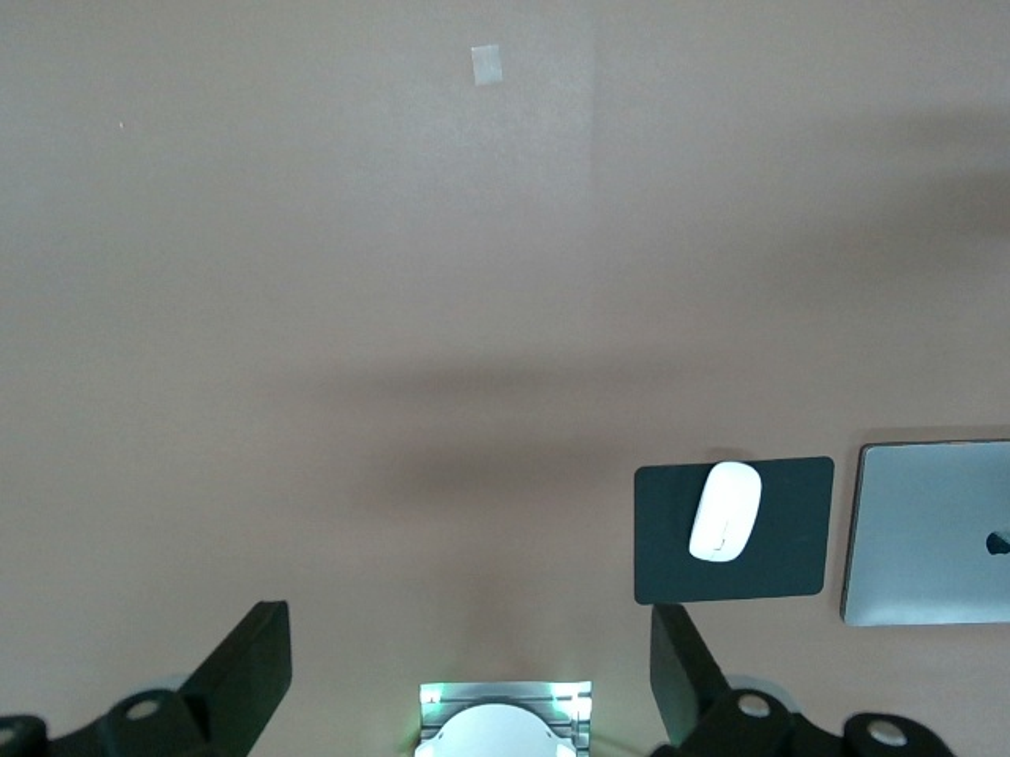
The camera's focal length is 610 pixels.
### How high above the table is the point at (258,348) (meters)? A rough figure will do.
0.00 meters

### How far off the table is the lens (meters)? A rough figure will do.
0.58 meters

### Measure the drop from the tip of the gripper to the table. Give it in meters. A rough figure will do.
0.44 meters

